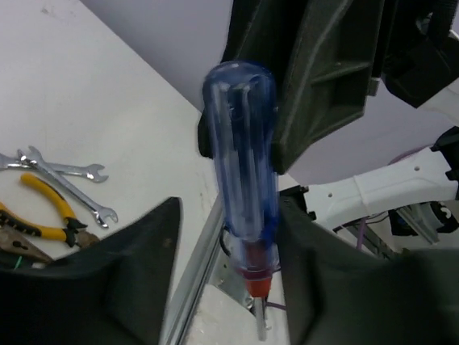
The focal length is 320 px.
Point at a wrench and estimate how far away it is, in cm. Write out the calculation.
Pixel: (34, 158)
Edges: (28, 154), (106, 218)
Size in the image = √((106 − 28)² + (218 − 154)²) = 101 px
Physical size ≈ 12.6 cm
Distance from the camera = focal length × physical size ÷ size in the image = 320 × 12.6 ÷ 101 = 39.9 cm
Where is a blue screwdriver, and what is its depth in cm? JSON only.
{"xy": [238, 87], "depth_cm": 9.4}
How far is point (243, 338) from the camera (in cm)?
47.4
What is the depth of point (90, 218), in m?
0.41
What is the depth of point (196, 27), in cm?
65.1
